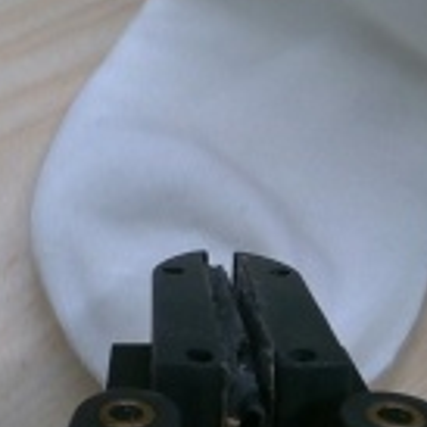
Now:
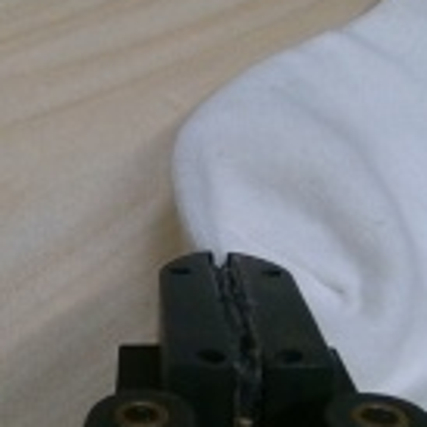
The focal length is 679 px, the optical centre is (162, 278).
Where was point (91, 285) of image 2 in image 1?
out of view
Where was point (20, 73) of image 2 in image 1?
out of view
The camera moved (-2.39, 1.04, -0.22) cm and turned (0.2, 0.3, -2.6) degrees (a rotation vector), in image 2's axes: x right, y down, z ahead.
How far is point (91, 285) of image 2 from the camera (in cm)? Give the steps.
Match in image 1: out of view, so can't triangulate
Estimated depth: about 12.6 cm
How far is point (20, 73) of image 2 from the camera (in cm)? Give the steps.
Match in image 1: out of view, so can't triangulate
Estimated depth: about 14.4 cm
